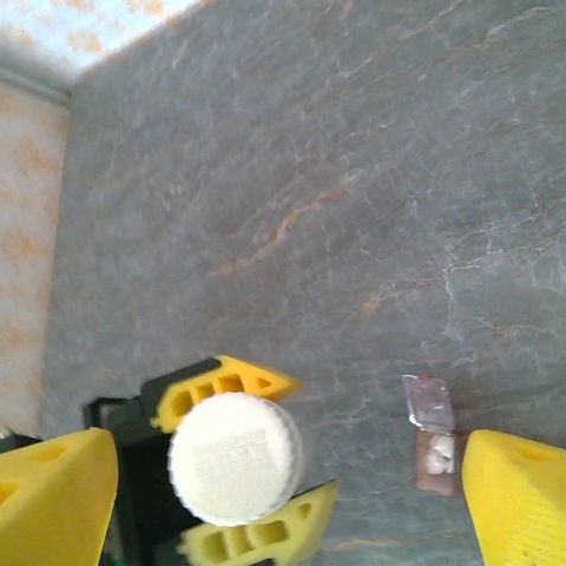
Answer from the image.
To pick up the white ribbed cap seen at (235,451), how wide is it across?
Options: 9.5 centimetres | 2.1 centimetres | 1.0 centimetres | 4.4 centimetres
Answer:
4.4 centimetres
